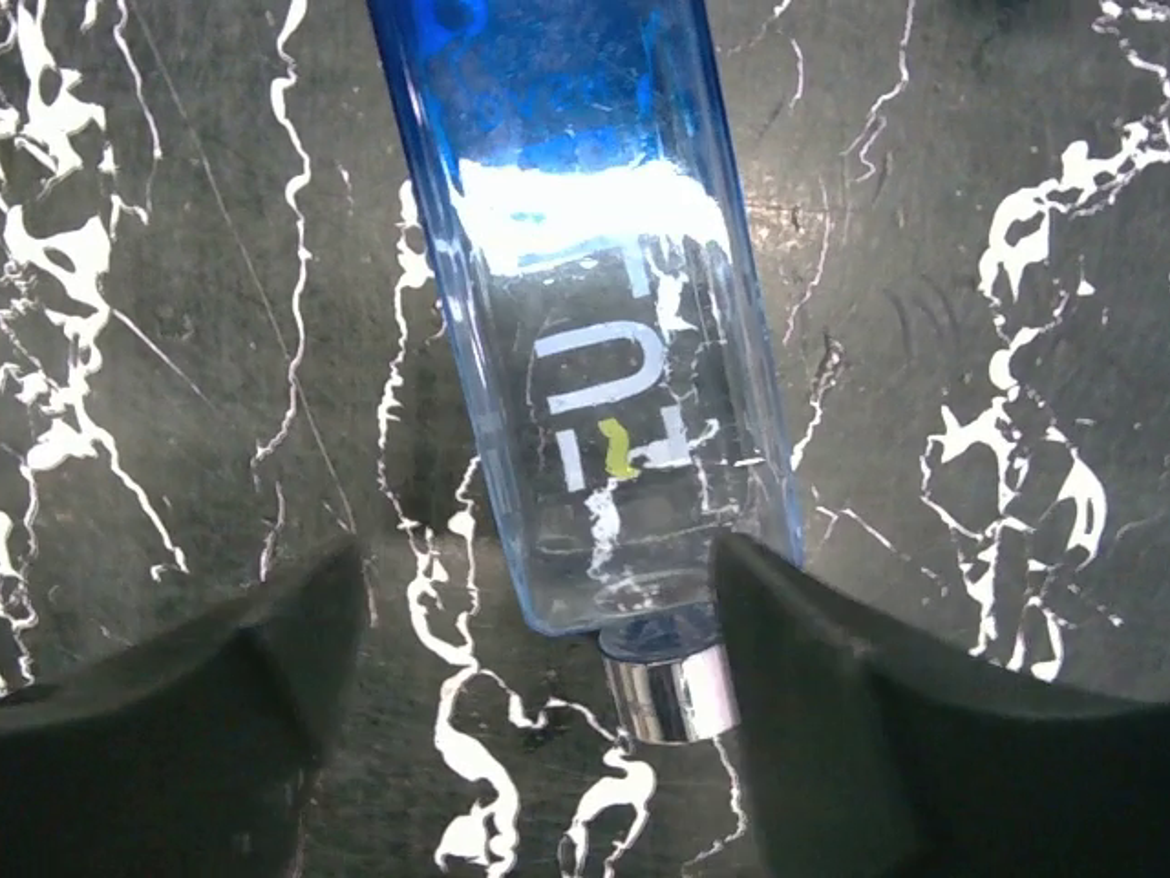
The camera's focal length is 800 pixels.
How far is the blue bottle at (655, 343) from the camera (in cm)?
21.2
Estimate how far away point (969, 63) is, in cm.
19.5
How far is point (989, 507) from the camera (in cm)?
21.5
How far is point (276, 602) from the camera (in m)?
0.10
